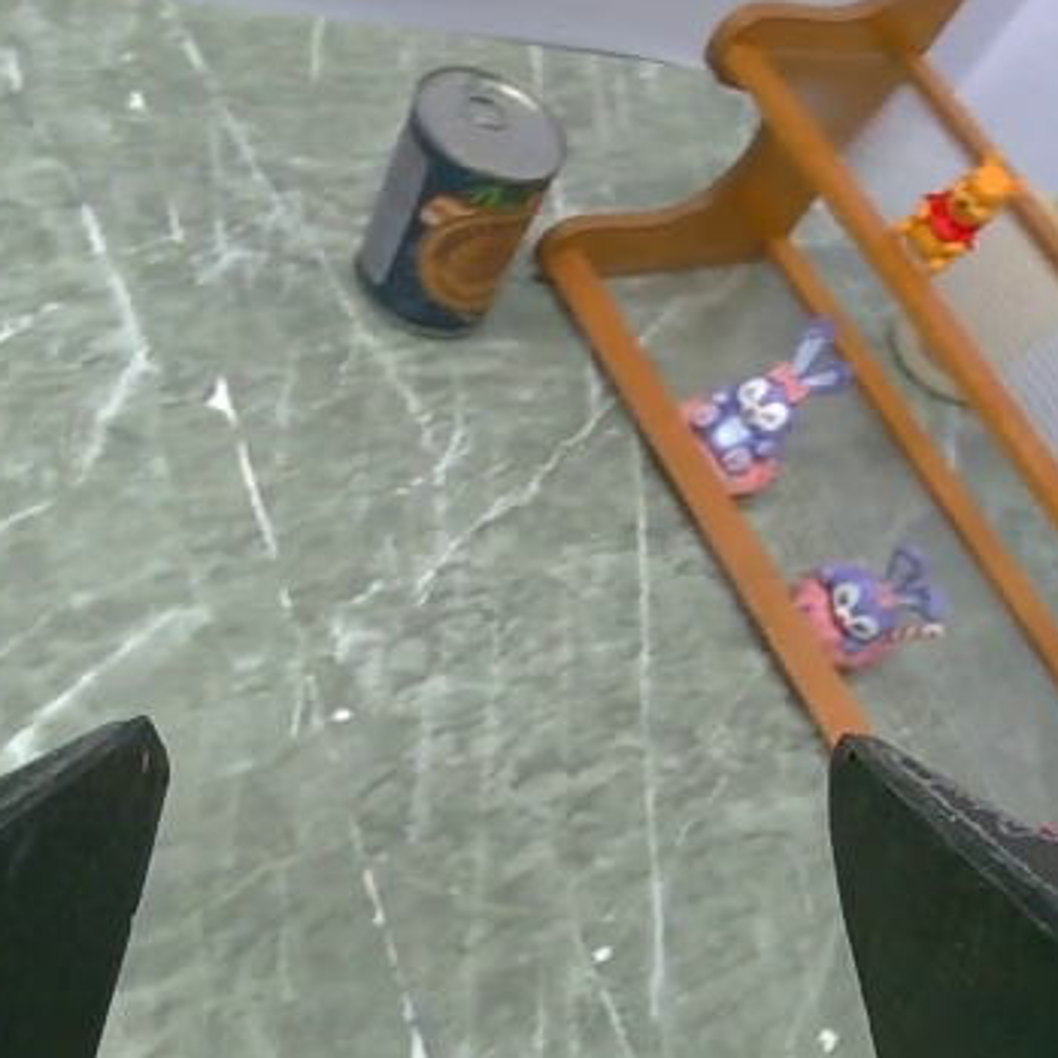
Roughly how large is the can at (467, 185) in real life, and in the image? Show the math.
True span ~ 12.3 cm
Endpoints: (417, 330), (504, 84)
Span in the image = sqrt((504 - 417)**2 + (330 - 84)**2) = 261 px
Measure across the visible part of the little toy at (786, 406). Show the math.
True span ~ 8.1 cm
Endpoints: (708, 455), (845, 370)
Span in the image = sqrt((845 - 708)**2 + (455 - 370)**2) = 161 px
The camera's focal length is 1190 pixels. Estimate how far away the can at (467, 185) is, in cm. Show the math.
Depth = focal length * true span / span in the image = 1190 * 12.3 / 261 = 56.1 cm
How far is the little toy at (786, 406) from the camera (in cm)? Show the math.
Depth = focal length * true span / span in the image = 1190 * 8.1 / 161 = 59.9 cm
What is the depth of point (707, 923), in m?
0.503
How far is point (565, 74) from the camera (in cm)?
78.2
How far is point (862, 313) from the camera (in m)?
0.770
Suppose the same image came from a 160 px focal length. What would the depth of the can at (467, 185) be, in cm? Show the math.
Depth = focal length * true span / span in the image = 160 * 12.3 / 261 = 7.5 cm
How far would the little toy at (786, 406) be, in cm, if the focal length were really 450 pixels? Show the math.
Depth = focal length * true span / span in the image = 450 * 8.1 / 161 = 22.6 cm
